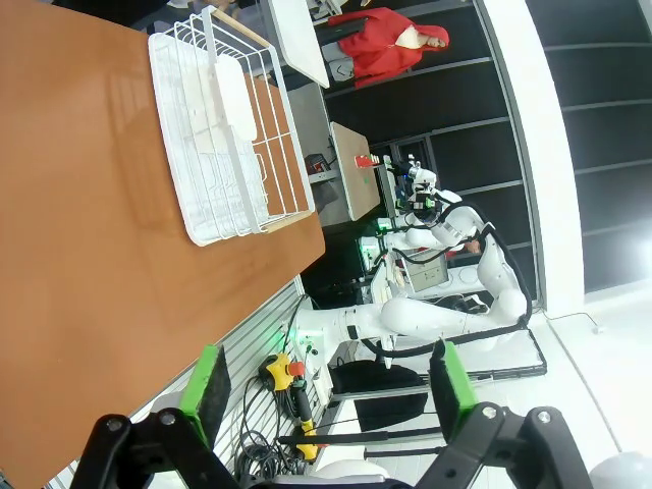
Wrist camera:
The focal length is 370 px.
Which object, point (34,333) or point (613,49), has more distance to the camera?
point (613,49)

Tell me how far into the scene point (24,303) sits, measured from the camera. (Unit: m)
0.303 metres

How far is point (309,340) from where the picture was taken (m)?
1.131 metres

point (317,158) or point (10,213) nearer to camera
point (10,213)

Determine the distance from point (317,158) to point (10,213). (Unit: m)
2.385 metres

